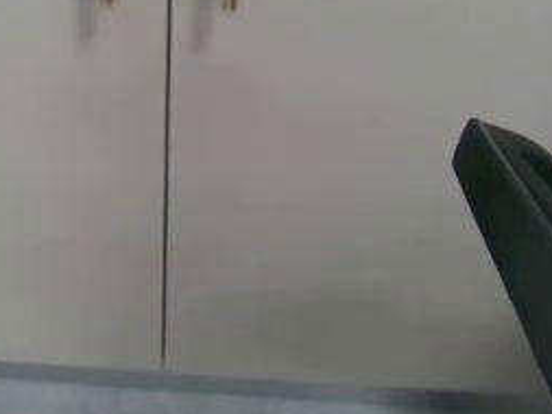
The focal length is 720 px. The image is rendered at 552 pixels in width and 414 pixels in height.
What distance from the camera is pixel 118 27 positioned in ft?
1.578

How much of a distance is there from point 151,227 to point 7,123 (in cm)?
15.7

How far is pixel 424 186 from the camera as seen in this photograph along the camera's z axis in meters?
0.601

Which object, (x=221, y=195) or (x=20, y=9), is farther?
(x=221, y=195)

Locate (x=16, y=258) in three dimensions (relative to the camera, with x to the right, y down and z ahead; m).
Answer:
(-0.239, 0.049, 0.627)

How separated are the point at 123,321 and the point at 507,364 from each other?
1.288ft

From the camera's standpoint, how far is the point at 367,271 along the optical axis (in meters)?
0.667

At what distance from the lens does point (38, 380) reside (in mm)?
839

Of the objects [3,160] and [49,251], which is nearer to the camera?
[3,160]

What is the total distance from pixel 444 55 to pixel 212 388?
0.513m

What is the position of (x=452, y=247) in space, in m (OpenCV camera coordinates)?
(0.150, 0.035, 0.650)

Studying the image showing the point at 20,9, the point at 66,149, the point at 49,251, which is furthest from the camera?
the point at 49,251

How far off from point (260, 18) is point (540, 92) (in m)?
0.212

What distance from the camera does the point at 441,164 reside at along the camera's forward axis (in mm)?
586

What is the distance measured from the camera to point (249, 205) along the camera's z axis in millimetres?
604

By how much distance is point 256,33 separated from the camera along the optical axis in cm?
49.5

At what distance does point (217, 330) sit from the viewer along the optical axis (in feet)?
2.349

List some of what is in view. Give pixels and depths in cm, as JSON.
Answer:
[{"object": "cupboard doors", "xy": [365, 107], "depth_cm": 54.4}]
